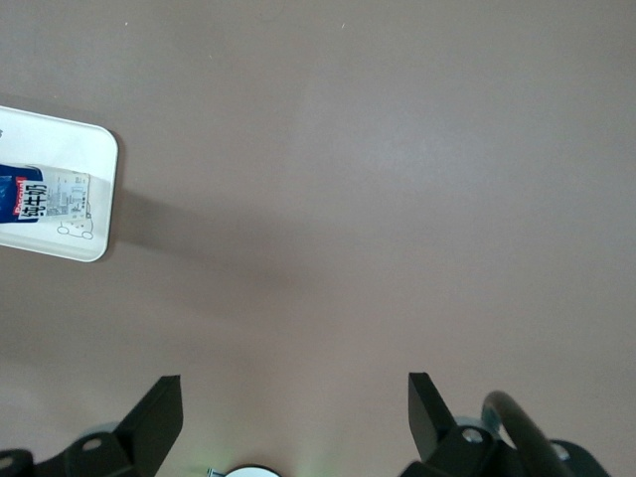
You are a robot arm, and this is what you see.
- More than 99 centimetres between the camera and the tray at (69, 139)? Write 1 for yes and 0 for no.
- 0
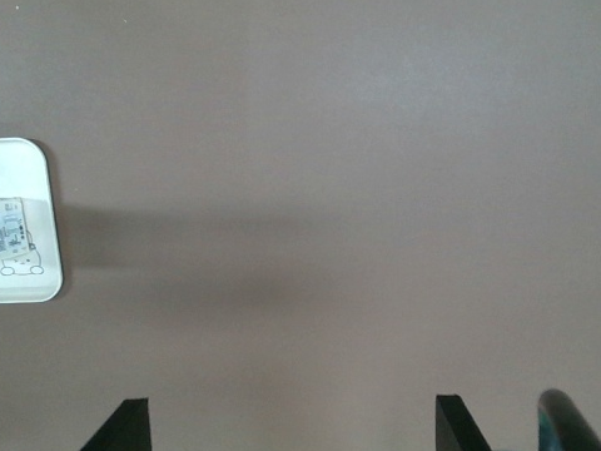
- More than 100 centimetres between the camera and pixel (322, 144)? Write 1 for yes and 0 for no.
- 0
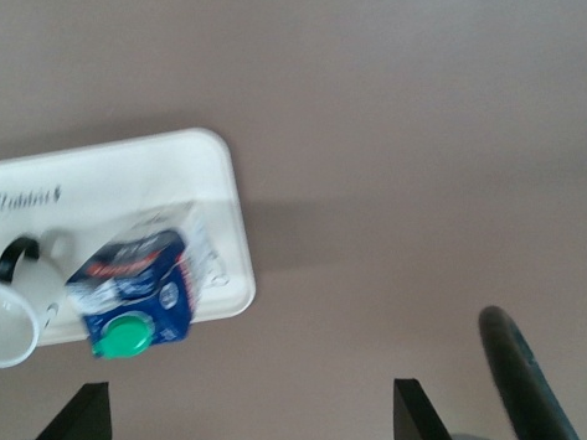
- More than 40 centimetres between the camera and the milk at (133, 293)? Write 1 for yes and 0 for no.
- 0
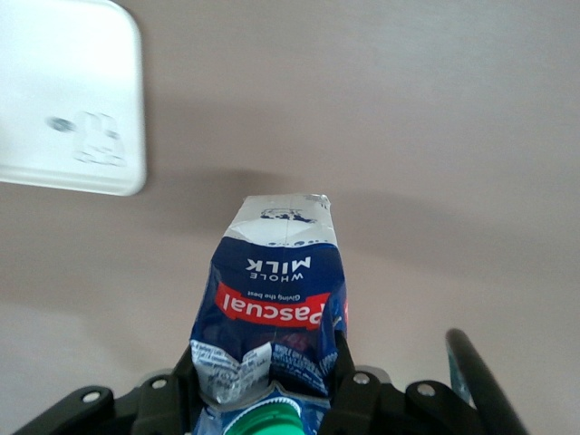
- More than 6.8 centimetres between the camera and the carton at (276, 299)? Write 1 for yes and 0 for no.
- 1
